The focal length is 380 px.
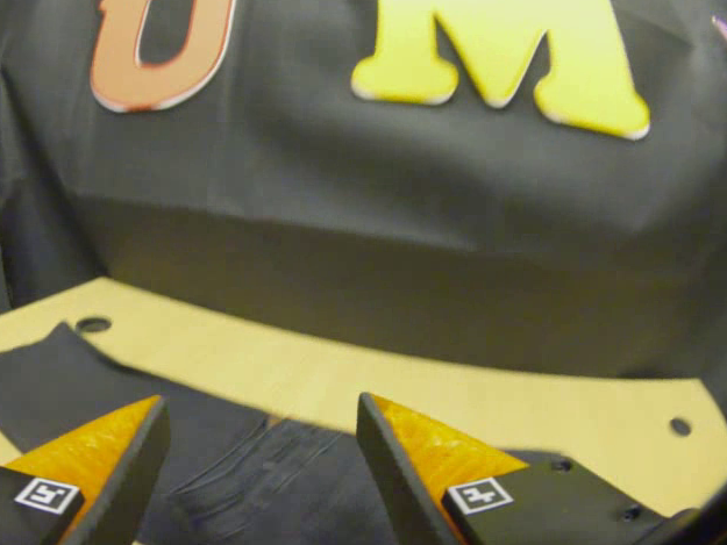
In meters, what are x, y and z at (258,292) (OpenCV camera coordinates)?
(-0.130, 0.029, 0.451)

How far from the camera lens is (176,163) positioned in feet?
1.28

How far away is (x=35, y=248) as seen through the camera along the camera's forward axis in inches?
18.49

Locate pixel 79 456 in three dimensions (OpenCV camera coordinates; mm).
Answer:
(-78, 66, 74)

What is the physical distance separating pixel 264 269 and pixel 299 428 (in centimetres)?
21.2

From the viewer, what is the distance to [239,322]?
19.09 inches

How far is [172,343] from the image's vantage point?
405 mm

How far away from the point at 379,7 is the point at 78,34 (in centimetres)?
50.5

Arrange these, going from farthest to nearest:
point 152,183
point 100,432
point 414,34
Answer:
point 152,183 > point 414,34 > point 100,432

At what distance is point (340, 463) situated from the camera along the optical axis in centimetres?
29.2

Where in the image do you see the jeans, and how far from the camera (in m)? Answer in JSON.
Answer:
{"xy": [263, 506], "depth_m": 0.224}

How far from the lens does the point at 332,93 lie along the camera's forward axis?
34.3cm

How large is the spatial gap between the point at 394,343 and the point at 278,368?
0.15 metres

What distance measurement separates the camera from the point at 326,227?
0.39 metres

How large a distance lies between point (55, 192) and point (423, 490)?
2.200ft

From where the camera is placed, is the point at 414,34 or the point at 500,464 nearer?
the point at 500,464

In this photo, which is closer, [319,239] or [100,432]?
[100,432]

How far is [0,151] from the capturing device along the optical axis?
391 mm
